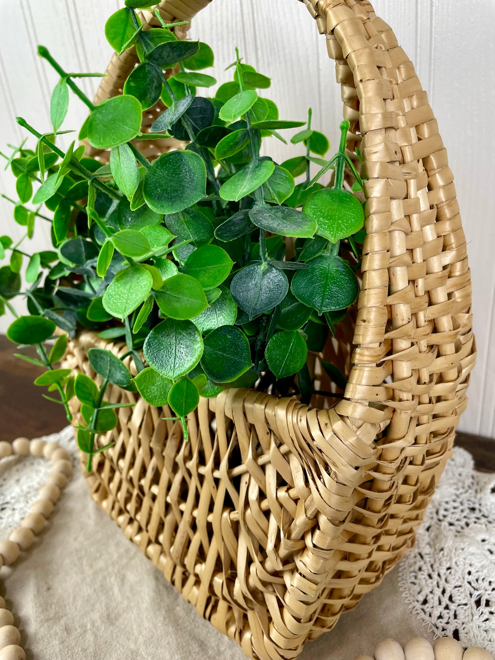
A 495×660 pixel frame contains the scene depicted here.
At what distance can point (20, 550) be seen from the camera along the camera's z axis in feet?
2.26

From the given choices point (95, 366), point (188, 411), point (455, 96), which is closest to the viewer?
point (188, 411)

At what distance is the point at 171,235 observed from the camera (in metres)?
0.36

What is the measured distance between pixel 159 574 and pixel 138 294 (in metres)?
0.47

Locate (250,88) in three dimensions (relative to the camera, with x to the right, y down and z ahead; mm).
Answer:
(3, -229, 477)

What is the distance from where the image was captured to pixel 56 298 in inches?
23.9

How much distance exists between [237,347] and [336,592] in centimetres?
27

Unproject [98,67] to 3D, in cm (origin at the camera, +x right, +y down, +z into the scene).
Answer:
(-25, -44, 85)

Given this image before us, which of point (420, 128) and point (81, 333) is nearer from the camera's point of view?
point (420, 128)

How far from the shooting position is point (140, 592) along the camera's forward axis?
61 centimetres

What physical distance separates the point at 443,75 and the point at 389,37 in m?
0.26

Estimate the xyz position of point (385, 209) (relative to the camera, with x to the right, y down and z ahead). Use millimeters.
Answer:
(98, -85, 356)

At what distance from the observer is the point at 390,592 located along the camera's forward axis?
584 mm

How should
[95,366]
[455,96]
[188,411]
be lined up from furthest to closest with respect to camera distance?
[455,96] > [95,366] > [188,411]

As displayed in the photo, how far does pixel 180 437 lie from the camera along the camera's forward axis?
523 mm

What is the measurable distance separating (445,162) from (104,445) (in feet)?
1.70

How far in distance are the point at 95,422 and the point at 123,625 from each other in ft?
0.80

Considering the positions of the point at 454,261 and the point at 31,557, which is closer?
the point at 454,261

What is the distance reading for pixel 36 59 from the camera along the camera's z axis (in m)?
0.92

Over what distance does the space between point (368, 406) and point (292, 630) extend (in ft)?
0.75

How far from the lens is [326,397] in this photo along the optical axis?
0.68m

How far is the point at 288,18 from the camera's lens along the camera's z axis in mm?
668

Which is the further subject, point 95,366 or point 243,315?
point 95,366
